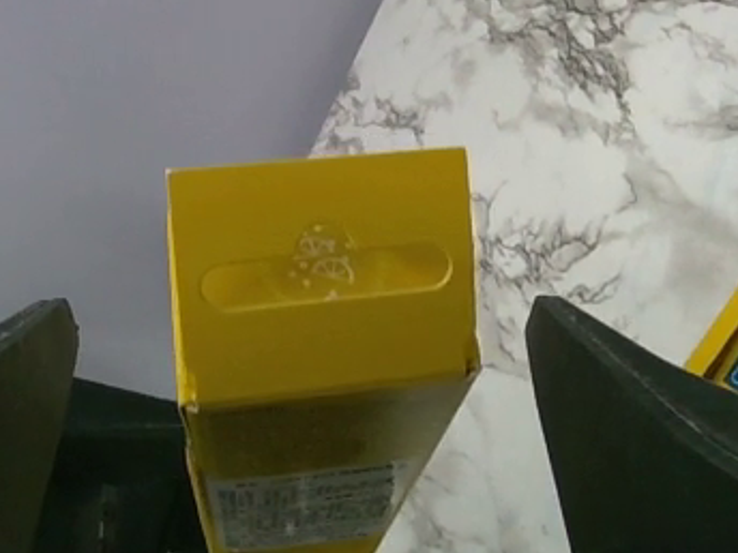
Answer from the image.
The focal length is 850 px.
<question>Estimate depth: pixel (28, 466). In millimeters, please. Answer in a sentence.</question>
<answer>From the lens, pixel (28, 466) is about 127 millimeters away.</answer>
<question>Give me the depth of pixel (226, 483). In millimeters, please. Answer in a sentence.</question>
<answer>Relative to the camera, pixel (226, 483) sits at a depth of 134 millimeters.</answer>
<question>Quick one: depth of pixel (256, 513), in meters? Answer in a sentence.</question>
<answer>The estimated depth of pixel (256, 513) from the camera is 0.153 meters.</answer>
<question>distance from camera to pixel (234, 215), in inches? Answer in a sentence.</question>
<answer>The camera sees pixel (234, 215) at a depth of 3.9 inches.</answer>
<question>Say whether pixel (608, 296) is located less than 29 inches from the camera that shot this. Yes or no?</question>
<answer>yes</answer>
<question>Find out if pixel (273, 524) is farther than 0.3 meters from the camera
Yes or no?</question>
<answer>no</answer>
